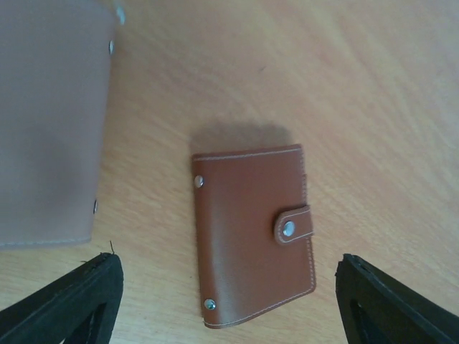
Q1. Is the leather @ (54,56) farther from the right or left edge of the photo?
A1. right

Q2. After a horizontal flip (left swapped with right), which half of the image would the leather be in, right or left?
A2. right

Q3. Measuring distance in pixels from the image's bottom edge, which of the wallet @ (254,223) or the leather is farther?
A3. the leather

